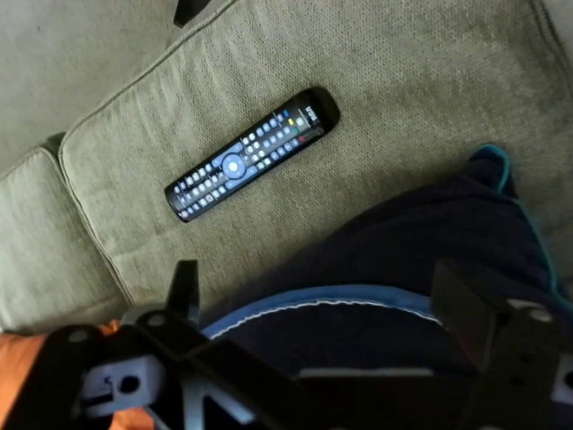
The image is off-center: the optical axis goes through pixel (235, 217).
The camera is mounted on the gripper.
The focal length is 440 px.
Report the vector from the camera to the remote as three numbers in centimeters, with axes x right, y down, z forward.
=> (1.7, -6.2, 43.6)
